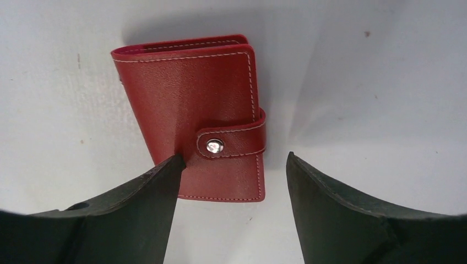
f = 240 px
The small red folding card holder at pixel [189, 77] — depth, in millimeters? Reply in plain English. Seen from the camera, the small red folding card holder at pixel [189, 77] lies at a depth of 117 millimeters.
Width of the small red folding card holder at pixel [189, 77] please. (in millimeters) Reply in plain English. A grasp on the small red folding card holder at pixel [189, 77] requires a jaw opening of about 75 millimeters.
